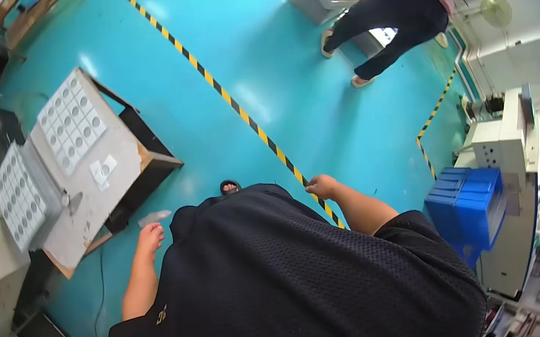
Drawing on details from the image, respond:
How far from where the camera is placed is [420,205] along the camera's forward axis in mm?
1621

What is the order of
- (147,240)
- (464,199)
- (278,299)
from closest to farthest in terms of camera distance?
(278,299)
(147,240)
(464,199)

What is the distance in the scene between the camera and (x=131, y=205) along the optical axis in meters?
1.057

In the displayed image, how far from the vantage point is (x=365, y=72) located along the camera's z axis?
1.354 m

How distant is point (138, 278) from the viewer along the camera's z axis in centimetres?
37.9

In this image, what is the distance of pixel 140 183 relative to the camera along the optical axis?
1017 mm

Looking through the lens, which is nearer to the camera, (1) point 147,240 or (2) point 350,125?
(1) point 147,240

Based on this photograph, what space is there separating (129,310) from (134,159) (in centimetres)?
41.2

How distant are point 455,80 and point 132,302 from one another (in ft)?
10.582

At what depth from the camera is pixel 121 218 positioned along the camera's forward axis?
3.400 feet

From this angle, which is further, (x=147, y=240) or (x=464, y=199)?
(x=464, y=199)

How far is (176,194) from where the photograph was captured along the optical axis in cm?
125.5

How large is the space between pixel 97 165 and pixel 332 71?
1.497 m

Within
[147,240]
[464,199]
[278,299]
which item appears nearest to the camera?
[278,299]

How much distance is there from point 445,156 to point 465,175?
14.46 inches

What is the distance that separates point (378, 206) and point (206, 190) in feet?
3.466

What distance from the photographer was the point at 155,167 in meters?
1.053

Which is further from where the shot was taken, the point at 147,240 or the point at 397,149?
the point at 397,149

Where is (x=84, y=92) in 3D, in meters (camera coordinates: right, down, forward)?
(-0.593, -0.248, 0.510)

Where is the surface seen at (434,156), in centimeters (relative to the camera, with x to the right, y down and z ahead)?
(150.1, -11.2, 166.4)

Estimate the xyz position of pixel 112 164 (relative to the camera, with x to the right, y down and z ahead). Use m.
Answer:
(-0.464, -0.012, 0.547)

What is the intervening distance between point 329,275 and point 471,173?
199.8 centimetres

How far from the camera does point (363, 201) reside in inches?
17.24
